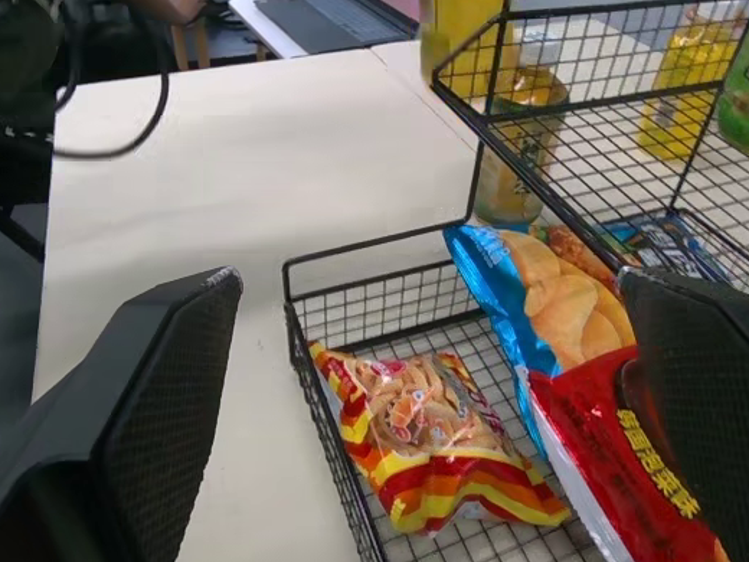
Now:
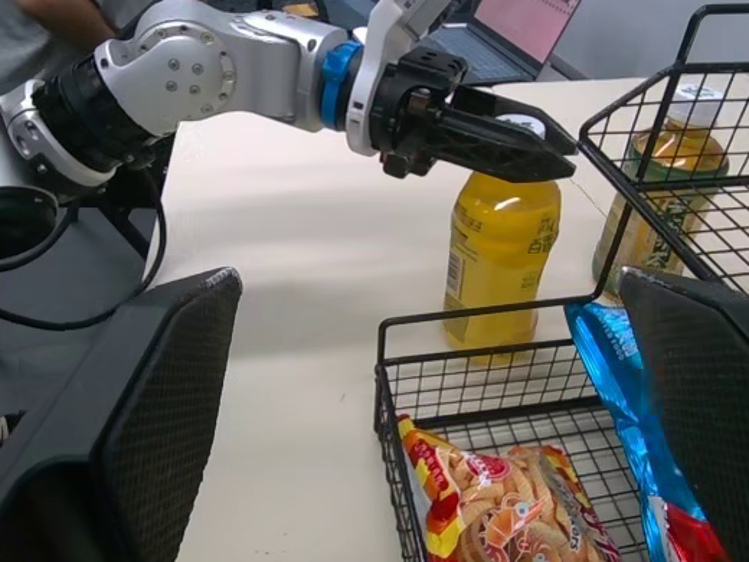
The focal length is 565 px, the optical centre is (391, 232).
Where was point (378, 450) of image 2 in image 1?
[295, 380]
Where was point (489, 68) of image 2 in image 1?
[367, 30]
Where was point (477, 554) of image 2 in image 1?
[384, 433]
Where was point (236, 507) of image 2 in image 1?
hidden
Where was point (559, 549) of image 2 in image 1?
[450, 421]
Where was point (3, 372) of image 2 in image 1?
out of view
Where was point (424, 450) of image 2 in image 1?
[334, 365]
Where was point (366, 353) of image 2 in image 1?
[276, 301]
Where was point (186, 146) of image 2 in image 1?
[69, 131]
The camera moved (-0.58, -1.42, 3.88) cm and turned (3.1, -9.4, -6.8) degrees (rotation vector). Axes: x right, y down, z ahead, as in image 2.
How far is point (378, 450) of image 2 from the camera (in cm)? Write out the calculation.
Same point in image 1: (295, 380)
Lens distortion: small
Without the rotation = (295, 380) rotated by (-3.1, 9.4, 6.8) degrees = (369, 403)
Parallax in y = 403 - 450 = -47 px
Pixels from centre = 403 - 232 = 171 px
Depth = (focal length * move down - pixels from centre * move ahead) / parallax = (565 * (-1.42) - 171 * 3.88) / (-47) = (-802.3 - 663.48) / (-47) = -1465.78 / (-47) = 31.2 cm
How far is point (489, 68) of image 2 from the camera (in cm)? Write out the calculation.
Same point in image 1: (367, 30)
Lens distortion: small
Without the rotation = (367, 30) rotated by (-3.1, 9.4, 6.8) degrees = (482, 66)
Parallax in x = 482 - 489 = -7 px, too small to triangulate
Depth ~ 113.9 cm
